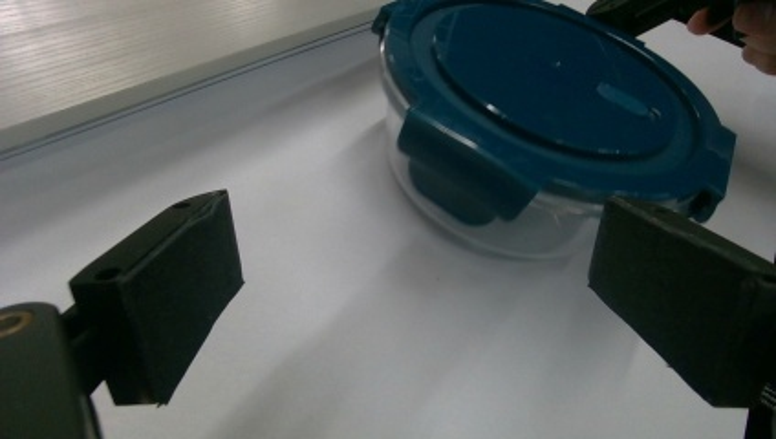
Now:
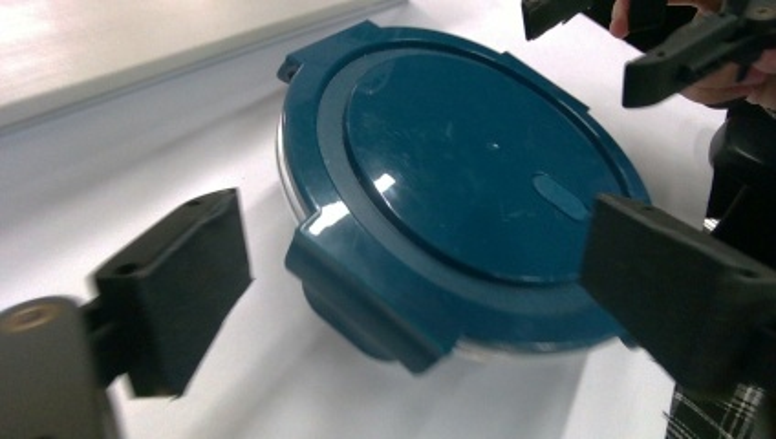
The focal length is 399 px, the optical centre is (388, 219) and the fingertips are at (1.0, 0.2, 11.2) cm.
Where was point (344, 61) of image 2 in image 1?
[424, 13]
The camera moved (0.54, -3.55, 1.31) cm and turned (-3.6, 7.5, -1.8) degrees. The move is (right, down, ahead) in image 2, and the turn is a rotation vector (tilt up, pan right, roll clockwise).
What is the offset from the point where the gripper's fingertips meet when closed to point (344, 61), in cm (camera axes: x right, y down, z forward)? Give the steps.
Match in image 1: (424, 13)
Lens distortion: small
With the camera's turn undone = (424, 13) rotated by (3.6, -7.5, 1.8) degrees = (379, -18)
Disparity in y = -18 - 61 = -79 px
Pixels from centre = -18 - 219 = -237 px
Depth = (focal length * move down - pixels from centre * move ahead) / disparity = (399 * (-3.55) - (-237) * 1.31) / (-79) = (-1416.45 - (-310.47)) / (-79) = -1105.98 / (-79) = 14.0 cm
Right of the camera = (x - centre x) * depth / focal length = (344 - 388) * 14.0 / 399 = -1.5 cm
Down from the camera = (y - centre y) * depth / focal length = (61 - 219) * 14.0 / 399 = -5.5 cm
From the fingertips = (right, down, depth) - fingertips = (-1.5, -5.5, 14.0) - (1.0, 0.2, 11.2) = (-2.5, -5.7, 2.8) cm
Between the fingers? no
